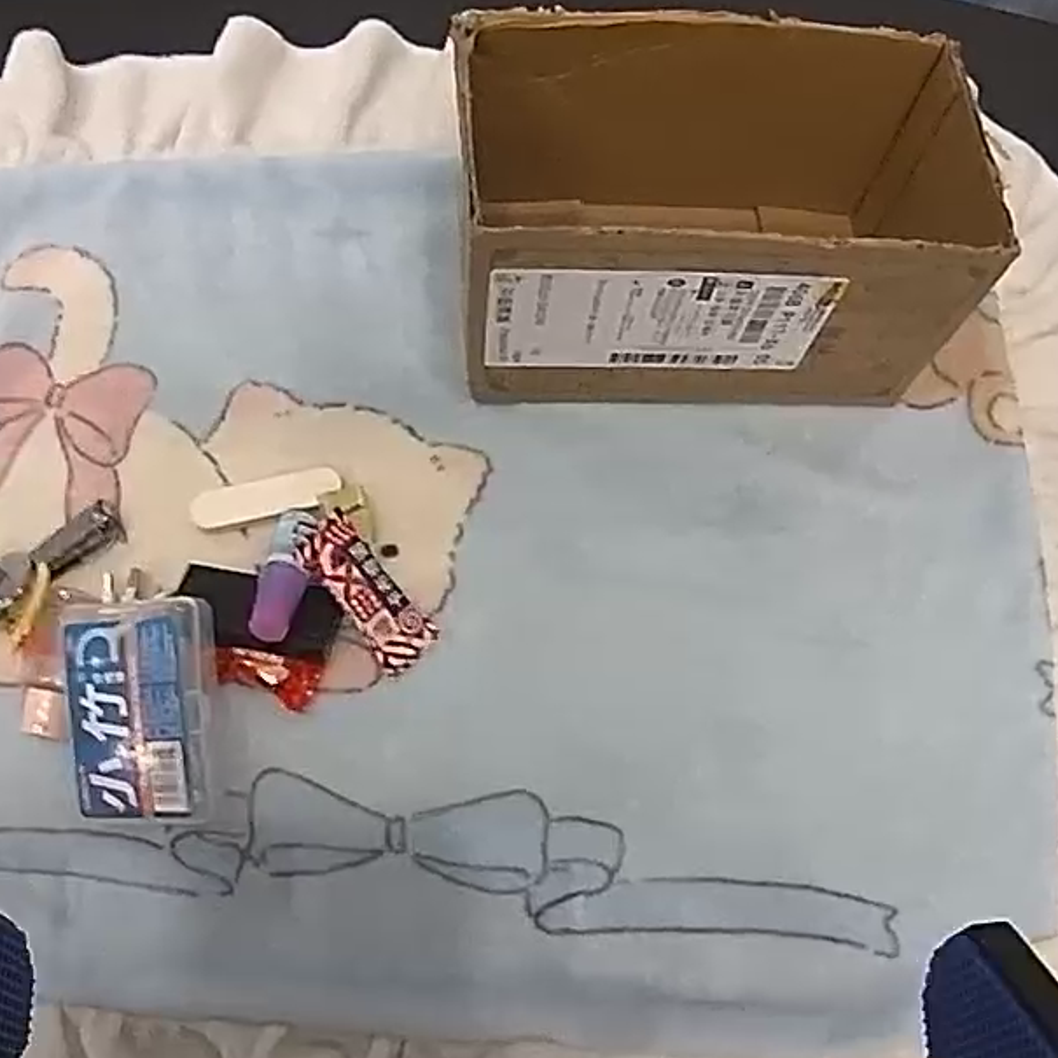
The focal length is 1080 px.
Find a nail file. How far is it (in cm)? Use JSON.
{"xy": [268, 501], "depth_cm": 43.8}
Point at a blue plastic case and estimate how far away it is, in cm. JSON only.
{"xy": [137, 719], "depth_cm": 38.3}
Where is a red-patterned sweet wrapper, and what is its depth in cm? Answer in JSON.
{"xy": [364, 588], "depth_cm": 41.6}
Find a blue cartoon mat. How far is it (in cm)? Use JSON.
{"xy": [735, 698], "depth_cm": 42.4}
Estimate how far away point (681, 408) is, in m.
0.455
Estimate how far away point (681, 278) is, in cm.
35.3
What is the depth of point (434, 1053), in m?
0.386
